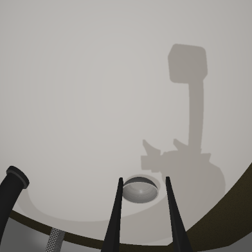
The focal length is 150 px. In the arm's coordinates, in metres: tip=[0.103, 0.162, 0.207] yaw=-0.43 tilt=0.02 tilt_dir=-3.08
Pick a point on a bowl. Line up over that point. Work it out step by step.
Bowl: pixel (139, 190)
Going straight down, the gripper lands at: (143, 122)
Offset right in the picture ≈ -0.013 m
Offset up in the picture ≈ -0.180 m
Picture right, in the arm's axes = (cos(yaw), sin(yaw)) = (cos(-0.43), sin(-0.43)) = (0.909, -0.417)
Picture up, in the arm's axes = (-sin(yaw), cos(yaw)) = (0.417, 0.909)
Move = offset right × picture right + offset up × picture up = -0.013 × (0.909, -0.417) + (-0.180) × (0.417, 0.909) = (-0.087, -0.158) m
Target = tip + move = (0.103, 0.162) + (-0.087, -0.158) = (0.016, 0.004) m
Distance to move = √((-0.087)² + (-0.158)²) = 0.180 m
Lined up before the move (within 0.02 m)? 0.180 ≥ 0.02, so no
